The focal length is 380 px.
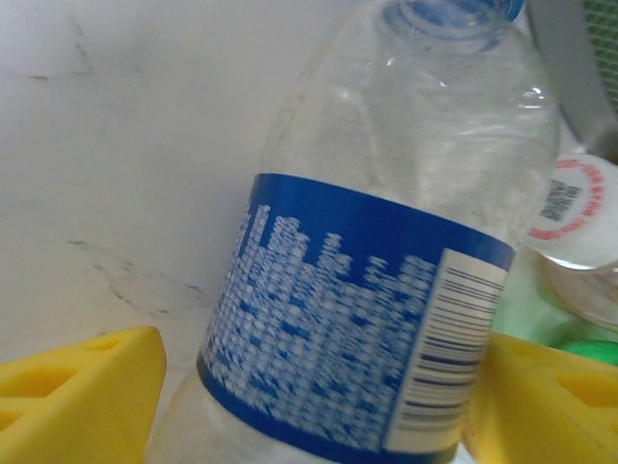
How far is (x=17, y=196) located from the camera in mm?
85

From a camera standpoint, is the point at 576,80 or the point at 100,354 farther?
the point at 576,80

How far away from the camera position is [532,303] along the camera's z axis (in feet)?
0.490

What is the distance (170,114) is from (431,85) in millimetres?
62

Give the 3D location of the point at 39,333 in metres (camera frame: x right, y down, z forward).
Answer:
(-0.065, 0.025, 0.091)

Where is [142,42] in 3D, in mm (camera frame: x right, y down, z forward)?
(-40, -45, 90)

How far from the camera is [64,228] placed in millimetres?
90

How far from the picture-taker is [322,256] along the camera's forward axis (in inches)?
2.48

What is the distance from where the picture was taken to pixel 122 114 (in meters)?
0.090

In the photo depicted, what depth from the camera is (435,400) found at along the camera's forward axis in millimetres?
66

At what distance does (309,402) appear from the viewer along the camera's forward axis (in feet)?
0.202

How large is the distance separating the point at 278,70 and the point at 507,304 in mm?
119

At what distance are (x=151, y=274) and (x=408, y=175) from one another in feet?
0.229

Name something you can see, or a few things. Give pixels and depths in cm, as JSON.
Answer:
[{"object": "blue label", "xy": [357, 318], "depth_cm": 6.1}]

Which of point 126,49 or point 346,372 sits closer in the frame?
point 346,372

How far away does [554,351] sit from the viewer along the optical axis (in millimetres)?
78

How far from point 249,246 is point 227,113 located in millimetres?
44
